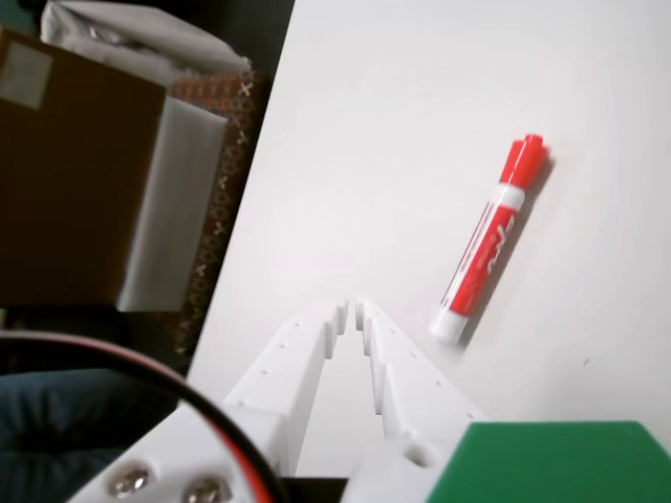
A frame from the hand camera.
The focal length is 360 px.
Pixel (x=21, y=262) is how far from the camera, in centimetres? 73.6
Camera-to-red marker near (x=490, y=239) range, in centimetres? 20.3
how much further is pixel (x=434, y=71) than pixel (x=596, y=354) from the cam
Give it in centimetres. 6.6
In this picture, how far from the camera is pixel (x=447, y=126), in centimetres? 25.0
